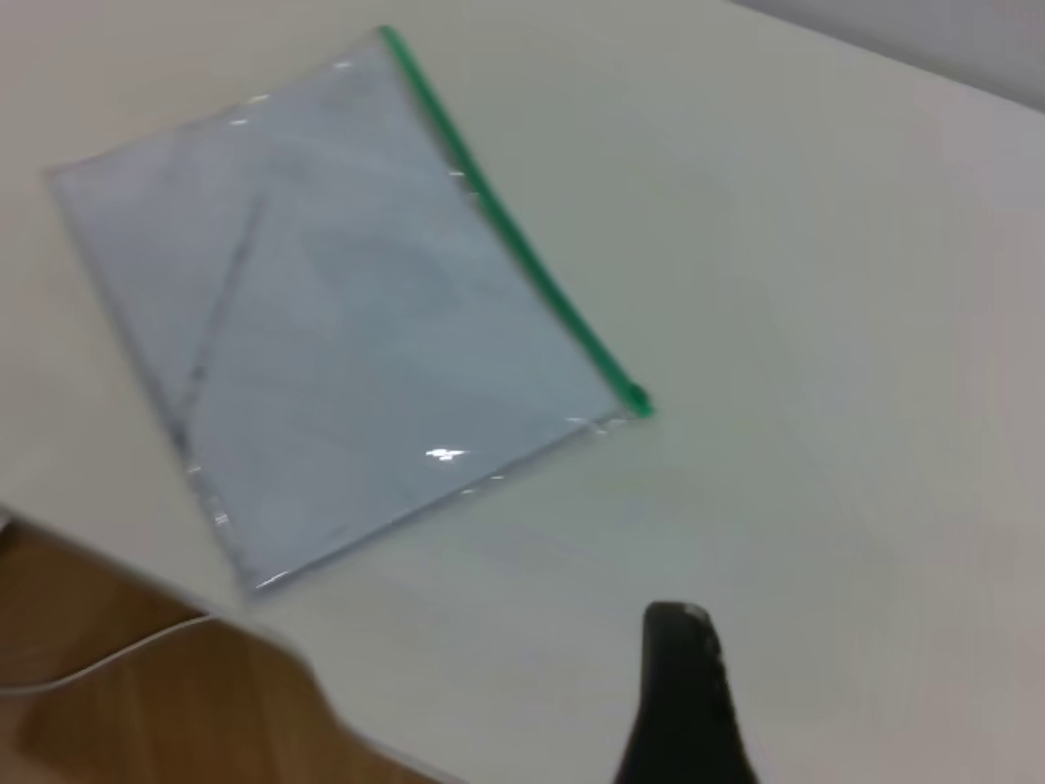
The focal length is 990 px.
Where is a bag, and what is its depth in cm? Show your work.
Position in the image: (343, 294)
Endpoints: (146, 386), (511, 219)
Apparent span = √((511 − 146)² + (386 − 219)²) = 401 px
Real span ≈ 23.3 cm
Distance from the camera = focal length × real span ÷ apparent span = 990 × 23.3 ÷ 401 = 57.5 cm
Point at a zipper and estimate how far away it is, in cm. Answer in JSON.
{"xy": [515, 237], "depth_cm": 60.1}
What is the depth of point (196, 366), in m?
0.538
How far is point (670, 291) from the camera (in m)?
0.590
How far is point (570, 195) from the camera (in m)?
0.624
